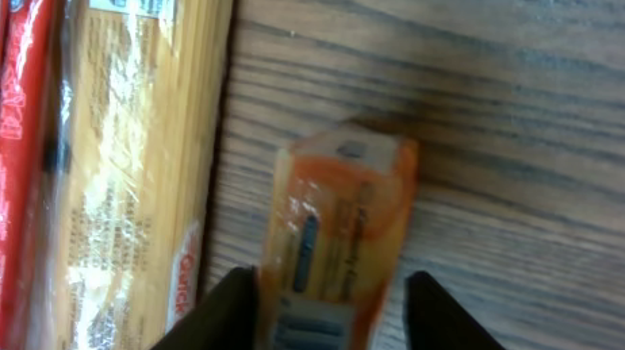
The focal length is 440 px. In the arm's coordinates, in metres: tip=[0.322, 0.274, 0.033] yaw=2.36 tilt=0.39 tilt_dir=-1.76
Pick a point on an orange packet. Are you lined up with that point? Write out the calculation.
Orange packet: at (345, 170)
Going straight down, the gripper lands at: (333, 291)
Error right in the image ~ 0.004 m
Error up in the image ~ 0.030 m
Image right, in the arm's axes = (cos(yaw), sin(yaw)) = (cos(2.36), sin(2.36)) = (-0.710, 0.704)
Image up, in the arm's axes = (-sin(yaw), cos(yaw)) = (-0.704, -0.710)
Move = error right * image right + error up * image up = 0.004 * (-0.710, 0.704) + 0.030 * (-0.704, -0.710) = (-0.024, -0.018) m
Goal = tip + move = (0.322, 0.274) + (-0.024, -0.018) = (0.298, 0.256) m
Distance to move = sqrt((-0.024)**2 + (-0.018)**2) = 0.030 m
Lined up (within 0.02 m)? 0.030 >= 0.02, so no
